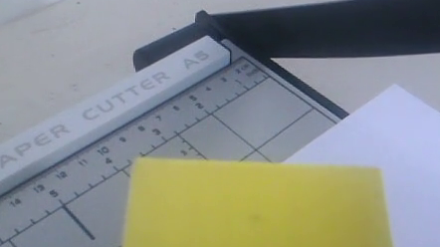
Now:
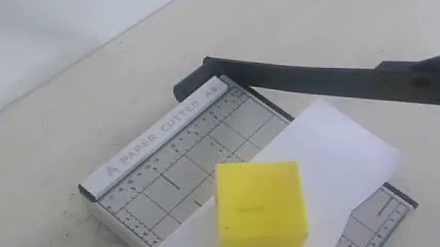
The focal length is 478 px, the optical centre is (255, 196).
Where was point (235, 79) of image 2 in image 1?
[246, 47]
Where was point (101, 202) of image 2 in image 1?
out of view
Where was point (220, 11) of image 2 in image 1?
out of view
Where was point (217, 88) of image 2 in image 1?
[209, 54]
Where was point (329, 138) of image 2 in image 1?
[424, 158]
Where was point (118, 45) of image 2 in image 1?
[74, 6]
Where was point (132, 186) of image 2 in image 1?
out of view
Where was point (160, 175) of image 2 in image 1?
[61, 208]
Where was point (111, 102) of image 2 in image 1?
[37, 84]
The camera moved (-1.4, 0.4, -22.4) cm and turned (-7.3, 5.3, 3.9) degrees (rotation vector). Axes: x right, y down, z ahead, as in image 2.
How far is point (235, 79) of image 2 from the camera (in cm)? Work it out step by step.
In image 1: (246, 47)
Lens distortion: small
Corrected for the turn = (246, 47) rotated by (7.3, -5.3, -3.9) degrees = (187, -22)
Disparity in y = -22 - 79 = -101 px
Pixels from centre = -22 - 196 = -218 px
Depth = (focal length * move down - pixels from centre * move ahead) / disparity = (478 * 0.4 - (-218) * (-22.4)) / (-101) = (191.2 - 4883.2) / (-101) = -4692 / (-101) = 46.5 cm
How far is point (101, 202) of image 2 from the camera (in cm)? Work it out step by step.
In image 1: out of view, so can't triangulate
Estimated depth: about 38.9 cm
